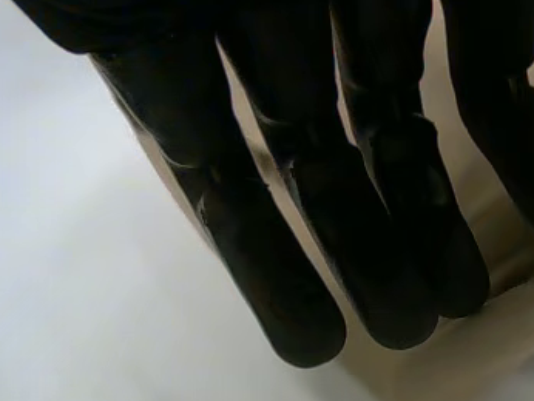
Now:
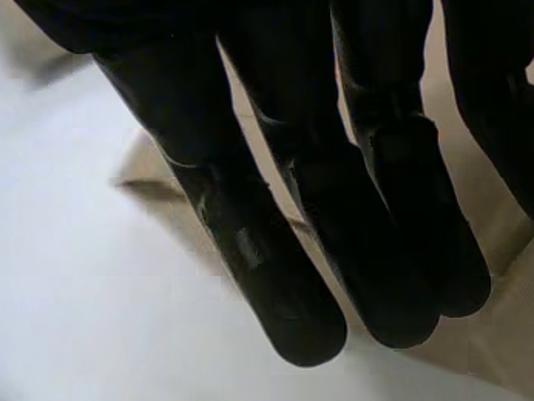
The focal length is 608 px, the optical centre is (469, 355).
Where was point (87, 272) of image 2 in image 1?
[93, 242]
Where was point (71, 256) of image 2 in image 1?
[82, 223]
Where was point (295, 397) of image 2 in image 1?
out of view
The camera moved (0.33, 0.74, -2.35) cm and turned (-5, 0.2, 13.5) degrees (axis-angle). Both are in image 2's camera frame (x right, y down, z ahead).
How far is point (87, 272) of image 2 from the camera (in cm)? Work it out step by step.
In image 1: (93, 242)
Lens distortion: small
Corrected for the turn = (93, 242) rotated by (5, -0.2, -13.5) degrees = (62, 280)
Parallax in x = 62 − 87 = -25 px
Pixels from centre = 62 − 469 = -407 px
Depth = (focal length × move right − pixels from centre × move ahead) ÷ parallax = (608 × 0.33 − (-407) × (-2.35)) ÷ (-25) = (200.64 − 956.45) ÷ (-25) = -755.81 ÷ (-25) = 30.2 cm
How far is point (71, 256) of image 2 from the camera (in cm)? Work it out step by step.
In image 1: (82, 223)
Lens distortion: small
Corrected for the turn = (82, 223) rotated by (5, -0.2, -13.5) degrees = (46, 264)
Parallax in x = 46 − 71 = -25 px
Pixels from centre = 46 − 469 = -423 px
Depth = (focal length × move right − pixels from centre × move ahead) ÷ parallax = (608 × 0.33 − (-423) × (-2.35)) ÷ (-25) = (200.64 − 994.05) ÷ (-25) = -793.41 ÷ (-25) = 31.7 cm
